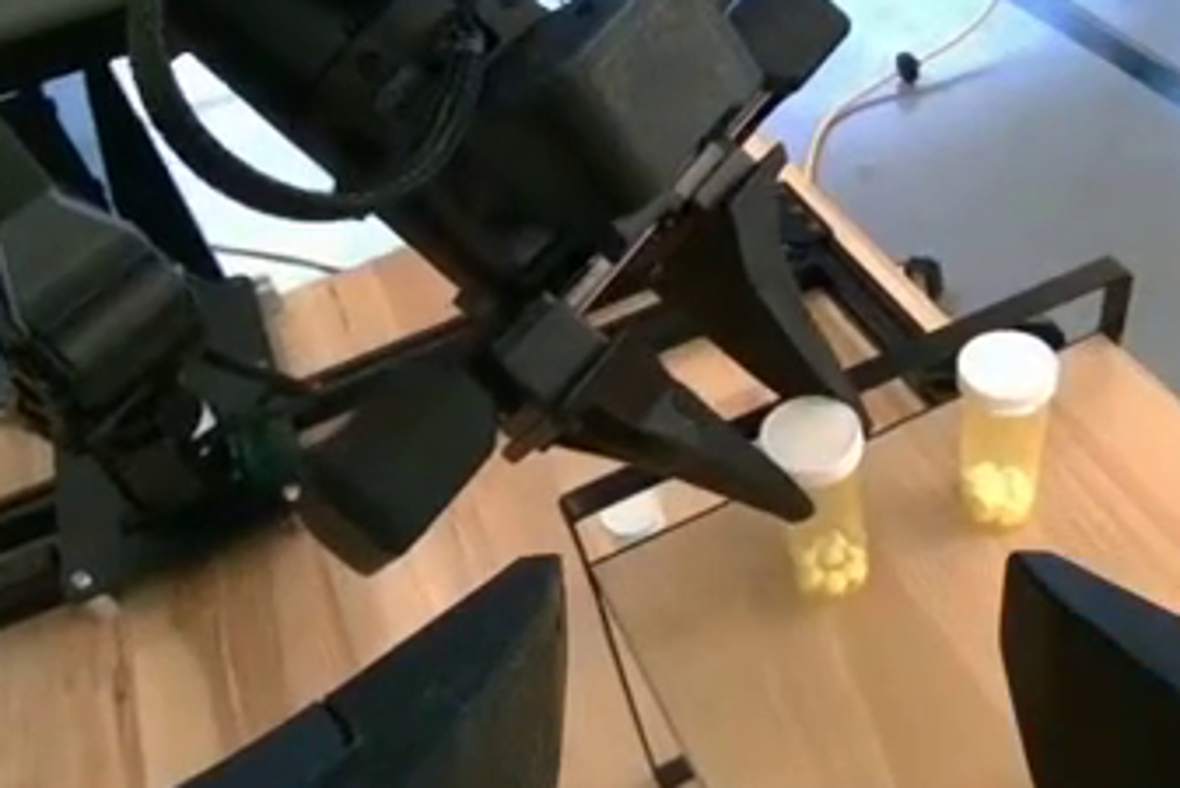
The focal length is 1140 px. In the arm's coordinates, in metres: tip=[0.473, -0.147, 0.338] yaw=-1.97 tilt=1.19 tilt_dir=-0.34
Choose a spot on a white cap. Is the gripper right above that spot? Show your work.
White cap: pixel (1010, 369)
Going straight down, the gripper lands: below the picture
Offset right in the picture ≈ 0.057 m
Offset up in the picture ≈ 0.166 m
Picture right, in the arm's axes = (cos(yaw), sin(yaw)) = (cos(-1.97), sin(-1.97)) = (-0.389, -0.921)
Picture up, in the arm's axes = (-sin(yaw), cos(yaw)) = (0.921, -0.389)
Move = offset right × picture right + offset up × picture up = 0.057 × (-0.389, -0.921) + 0.166 × (0.921, -0.389) = (0.131, -0.117) m
Goal = tip + move = (0.473, -0.147) + (0.131, -0.117) = (0.604, -0.264) m
Length of the move = √(0.131² + (-0.117)²) = 0.176 m
Lined up (within 0.02 m)? 0.176 ≥ 0.02, so no
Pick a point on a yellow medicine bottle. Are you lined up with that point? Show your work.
Yellow medicine bottle: pixel (817, 436)
Going straight down, the gripper lands: below the picture
Offset right in the picture ≈ 0.003 m
Offset up in the picture ≈ 0.151 m
Picture right, in the arm's axes = (cos(yaw), sin(yaw)) = (cos(-1.97), sin(-1.97)) = (-0.389, -0.921)
Picture up, in the arm's axes = (-sin(yaw), cos(yaw)) = (0.921, -0.389)
Move = offset right × picture right + offset up × picture up = 0.003 × (-0.389, -0.921) + 0.151 × (0.921, -0.389) = (0.138, -0.062) m
Goal = tip + move = (0.473, -0.147) + (0.138, -0.062) = (0.611, -0.209) m
Length of the move = √(0.138² + (-0.062)²) = 0.151 m
Lined up (within 0.02 m)? 0.151 ≥ 0.02, so no
